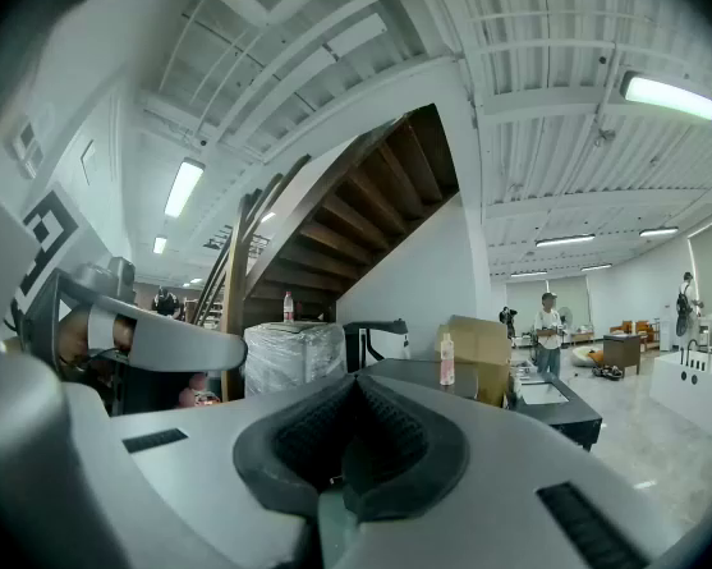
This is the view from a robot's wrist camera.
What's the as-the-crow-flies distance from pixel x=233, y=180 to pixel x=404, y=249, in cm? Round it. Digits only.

210

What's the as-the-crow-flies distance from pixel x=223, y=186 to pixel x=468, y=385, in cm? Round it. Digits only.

275

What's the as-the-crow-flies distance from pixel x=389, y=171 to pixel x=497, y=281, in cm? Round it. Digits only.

535

